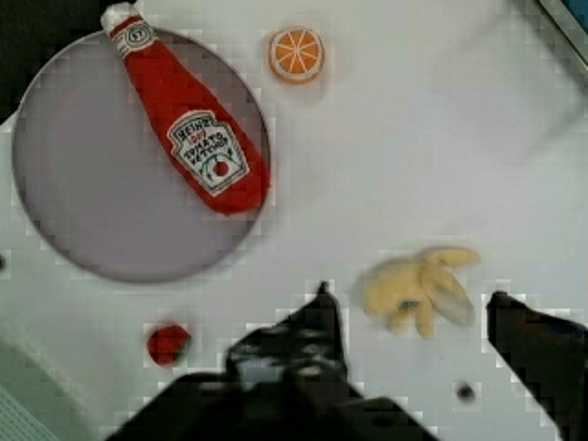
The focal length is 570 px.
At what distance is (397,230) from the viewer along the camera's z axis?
0.570 m

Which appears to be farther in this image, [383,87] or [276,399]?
[383,87]

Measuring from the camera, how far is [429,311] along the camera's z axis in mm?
561

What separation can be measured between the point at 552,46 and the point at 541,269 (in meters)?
0.227

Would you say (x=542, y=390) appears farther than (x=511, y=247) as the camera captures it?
No

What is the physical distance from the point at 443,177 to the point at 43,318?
16.77 inches

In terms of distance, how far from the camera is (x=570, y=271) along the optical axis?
0.564 m

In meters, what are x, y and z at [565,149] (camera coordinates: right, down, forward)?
(0.274, -0.071, 0.568)

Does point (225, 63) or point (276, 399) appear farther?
point (225, 63)

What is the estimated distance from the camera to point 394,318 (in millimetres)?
562

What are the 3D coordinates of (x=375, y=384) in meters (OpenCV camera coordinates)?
(0.081, 0.164, 0.565)

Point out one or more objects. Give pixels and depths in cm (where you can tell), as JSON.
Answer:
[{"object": "ketchup bottle", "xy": [188, 129], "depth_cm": 51.3}, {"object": "orange slice", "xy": [296, 54]}, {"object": "banana", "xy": [418, 287], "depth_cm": 56.0}, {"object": "grey plate", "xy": [74, 201]}]

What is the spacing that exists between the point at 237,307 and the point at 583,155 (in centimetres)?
38.1

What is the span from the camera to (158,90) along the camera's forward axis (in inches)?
20.46

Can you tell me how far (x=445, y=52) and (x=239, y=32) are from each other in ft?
0.695

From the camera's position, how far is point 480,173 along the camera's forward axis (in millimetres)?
570

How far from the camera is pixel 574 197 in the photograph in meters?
0.566

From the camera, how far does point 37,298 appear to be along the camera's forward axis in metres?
0.574
